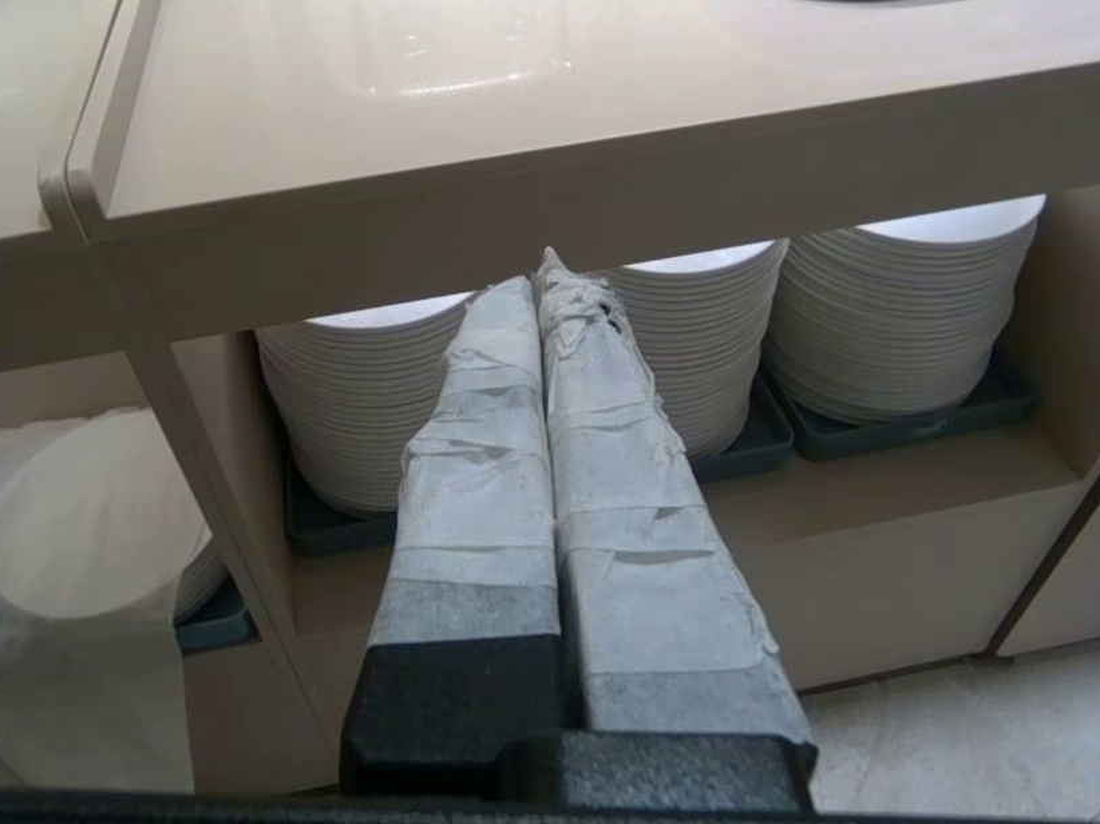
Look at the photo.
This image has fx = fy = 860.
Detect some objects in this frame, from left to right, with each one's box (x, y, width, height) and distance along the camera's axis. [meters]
dark plastic tray: [175, 578, 83, 77], 0.795 m
white plate stack: [256, 293, 214, 225], 0.754 m
dark plastic tray: [285, 456, 111, 100], 0.861 m
dark green tray: [285, 380, 510, 176], 0.861 m
white plate stack: [609, 239, 179, 218], 0.766 m
dark plastic tray: [691, 377, 104, 109], 0.912 m
white plate stack: [767, 195, 278, 229], 0.815 m
dark plastic tray: [772, 352, 268, 109], 0.912 m

